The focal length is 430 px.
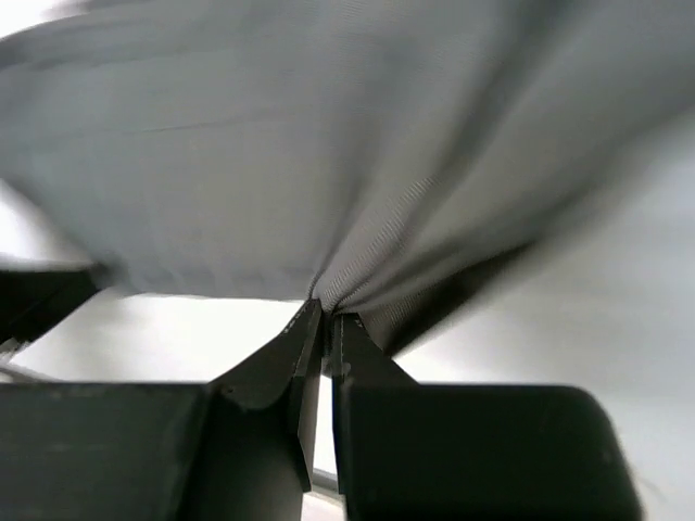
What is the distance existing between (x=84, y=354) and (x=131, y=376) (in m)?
0.080

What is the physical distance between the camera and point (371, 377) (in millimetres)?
83

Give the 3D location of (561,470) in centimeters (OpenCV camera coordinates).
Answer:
(1.6, 1.5, 3.0)

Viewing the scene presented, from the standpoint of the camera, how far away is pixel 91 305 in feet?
1.463

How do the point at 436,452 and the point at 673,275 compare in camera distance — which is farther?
the point at 673,275

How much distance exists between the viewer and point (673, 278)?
20.4cm

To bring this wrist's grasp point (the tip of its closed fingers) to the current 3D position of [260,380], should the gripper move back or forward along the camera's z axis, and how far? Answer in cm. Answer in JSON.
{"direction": "back", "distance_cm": 7.0}

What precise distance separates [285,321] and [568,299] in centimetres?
19.8

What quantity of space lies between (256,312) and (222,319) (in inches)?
1.81

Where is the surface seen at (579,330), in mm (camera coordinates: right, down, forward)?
(131, 36, 238)

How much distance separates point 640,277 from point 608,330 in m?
0.036

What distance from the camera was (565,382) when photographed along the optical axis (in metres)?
0.256

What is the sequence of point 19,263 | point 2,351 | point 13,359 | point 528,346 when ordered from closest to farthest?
1. point 528,346
2. point 2,351
3. point 19,263
4. point 13,359

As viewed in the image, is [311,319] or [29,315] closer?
[311,319]

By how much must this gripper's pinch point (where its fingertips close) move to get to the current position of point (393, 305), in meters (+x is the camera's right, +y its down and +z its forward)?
(0.024, -0.002, 0.012)

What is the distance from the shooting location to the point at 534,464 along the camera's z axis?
0.101 feet

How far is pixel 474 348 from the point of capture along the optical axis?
274 mm

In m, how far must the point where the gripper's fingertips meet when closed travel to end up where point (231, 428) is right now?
0.105

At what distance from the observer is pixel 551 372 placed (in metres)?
0.258

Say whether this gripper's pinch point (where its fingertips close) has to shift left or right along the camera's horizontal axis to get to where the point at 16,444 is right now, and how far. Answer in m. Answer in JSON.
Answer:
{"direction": "left", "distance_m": 0.018}

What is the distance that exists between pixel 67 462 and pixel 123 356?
0.499 meters

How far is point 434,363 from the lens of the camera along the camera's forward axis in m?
0.289

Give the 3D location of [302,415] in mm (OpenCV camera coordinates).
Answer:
(-9, 29, 82)

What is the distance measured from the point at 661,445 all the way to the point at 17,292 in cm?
47.7

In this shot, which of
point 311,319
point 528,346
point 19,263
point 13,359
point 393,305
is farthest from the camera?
point 13,359

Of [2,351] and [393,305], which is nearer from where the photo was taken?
[393,305]

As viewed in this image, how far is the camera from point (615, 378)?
0.785ft
